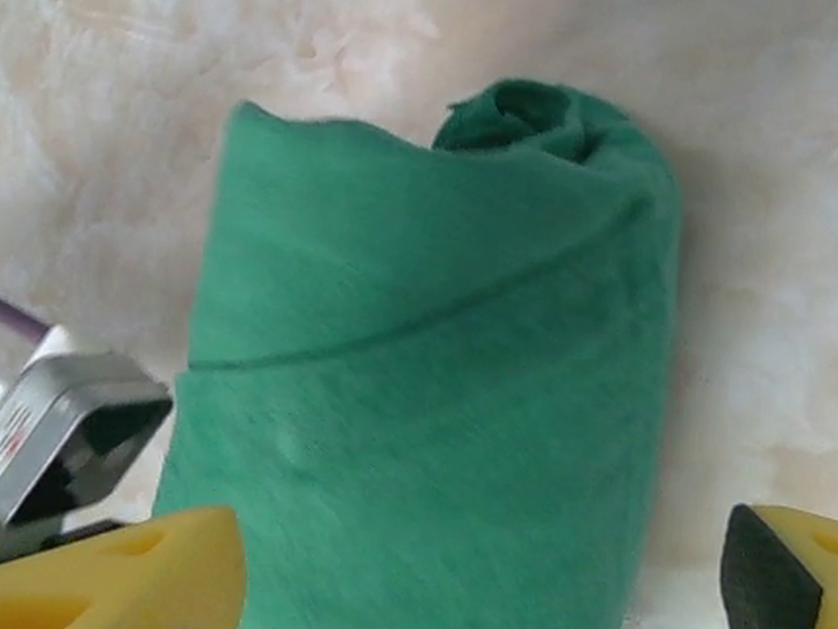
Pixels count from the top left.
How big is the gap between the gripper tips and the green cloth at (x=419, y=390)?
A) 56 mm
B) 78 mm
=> A
